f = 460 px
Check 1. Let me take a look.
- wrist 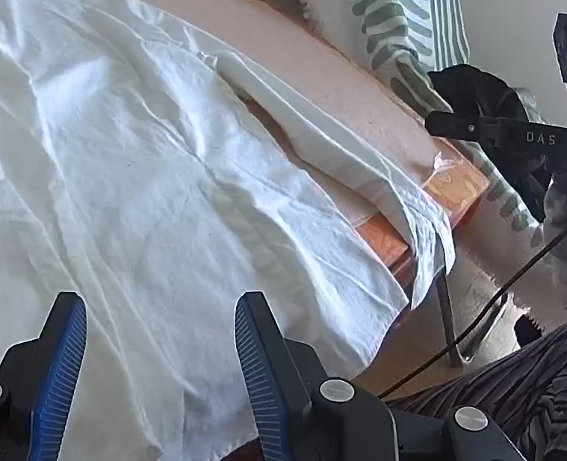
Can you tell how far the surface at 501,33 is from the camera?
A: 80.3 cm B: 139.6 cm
B: 139.6 cm

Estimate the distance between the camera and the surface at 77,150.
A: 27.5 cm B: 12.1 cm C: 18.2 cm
A: 27.5 cm

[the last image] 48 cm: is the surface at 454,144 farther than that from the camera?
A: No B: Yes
B: Yes

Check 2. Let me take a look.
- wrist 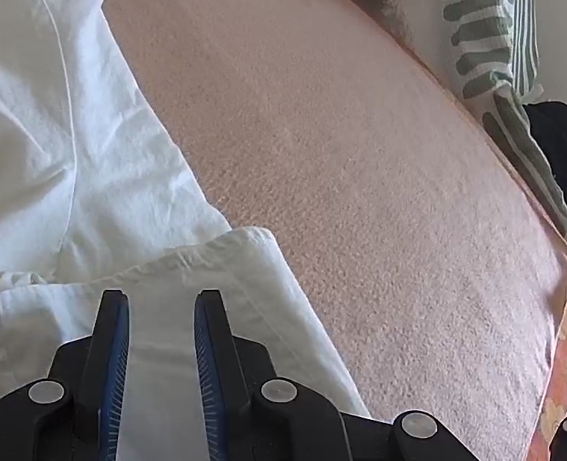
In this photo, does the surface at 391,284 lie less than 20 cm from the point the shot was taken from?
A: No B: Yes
A: No

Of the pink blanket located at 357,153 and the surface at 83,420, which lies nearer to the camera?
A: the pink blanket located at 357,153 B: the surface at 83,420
B: the surface at 83,420

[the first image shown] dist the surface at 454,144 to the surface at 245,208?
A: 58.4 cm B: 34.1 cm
A: 58.4 cm

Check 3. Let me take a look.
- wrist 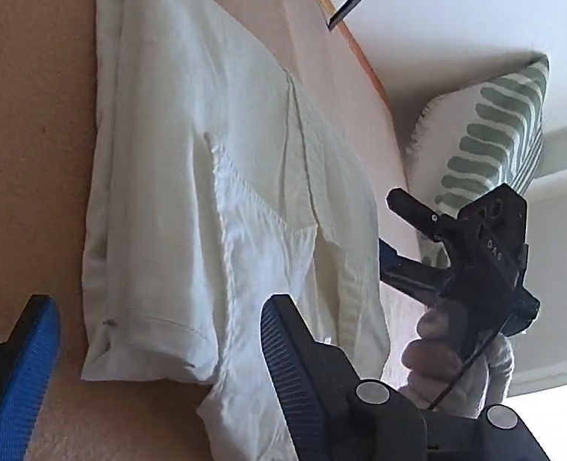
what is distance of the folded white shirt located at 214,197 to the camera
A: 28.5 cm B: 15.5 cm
B: 15.5 cm

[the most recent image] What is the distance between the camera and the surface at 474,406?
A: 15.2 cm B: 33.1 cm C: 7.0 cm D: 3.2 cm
B: 33.1 cm

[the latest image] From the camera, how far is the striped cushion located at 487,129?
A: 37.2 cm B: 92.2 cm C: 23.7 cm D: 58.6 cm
B: 92.2 cm

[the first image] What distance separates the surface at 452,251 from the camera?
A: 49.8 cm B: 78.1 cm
A: 49.8 cm

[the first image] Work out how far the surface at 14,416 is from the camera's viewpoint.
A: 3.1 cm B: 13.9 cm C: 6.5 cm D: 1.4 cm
C: 6.5 cm

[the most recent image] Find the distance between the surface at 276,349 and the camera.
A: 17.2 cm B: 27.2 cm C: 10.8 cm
C: 10.8 cm

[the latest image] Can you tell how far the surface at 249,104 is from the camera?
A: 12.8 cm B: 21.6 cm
B: 21.6 cm

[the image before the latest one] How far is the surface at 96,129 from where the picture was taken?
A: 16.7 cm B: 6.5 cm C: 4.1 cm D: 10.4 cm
A: 16.7 cm

